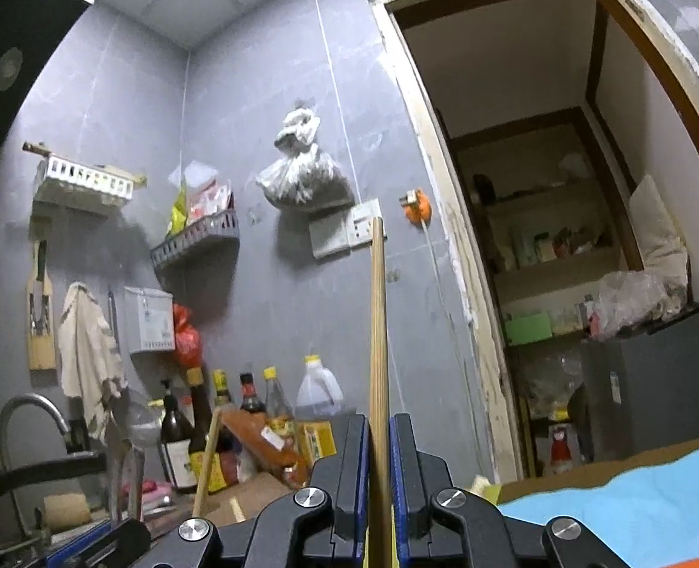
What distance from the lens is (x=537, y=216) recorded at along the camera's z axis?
6.017ft

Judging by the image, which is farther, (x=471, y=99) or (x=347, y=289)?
(x=471, y=99)

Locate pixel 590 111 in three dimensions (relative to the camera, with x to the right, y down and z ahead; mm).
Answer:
(1289, -1001, 1589)

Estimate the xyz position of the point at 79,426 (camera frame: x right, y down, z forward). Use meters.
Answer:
(-0.570, 0.272, 0.583)

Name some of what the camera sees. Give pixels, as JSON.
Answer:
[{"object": "long wooden chopstick", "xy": [377, 348]}]

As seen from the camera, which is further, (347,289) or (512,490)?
(347,289)

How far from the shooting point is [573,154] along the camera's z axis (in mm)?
1729

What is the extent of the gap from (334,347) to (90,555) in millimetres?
698

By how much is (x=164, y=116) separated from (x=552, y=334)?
191.7 centimetres

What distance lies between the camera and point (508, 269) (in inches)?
72.31

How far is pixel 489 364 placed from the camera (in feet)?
2.159

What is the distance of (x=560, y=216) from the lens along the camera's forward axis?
1780mm

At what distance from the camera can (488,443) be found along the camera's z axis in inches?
24.86

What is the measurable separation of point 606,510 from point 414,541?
0.334 m

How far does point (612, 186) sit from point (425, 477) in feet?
6.823

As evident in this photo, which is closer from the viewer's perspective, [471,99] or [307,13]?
[307,13]

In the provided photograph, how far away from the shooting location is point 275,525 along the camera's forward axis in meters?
0.066

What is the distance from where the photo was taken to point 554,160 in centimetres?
181.1
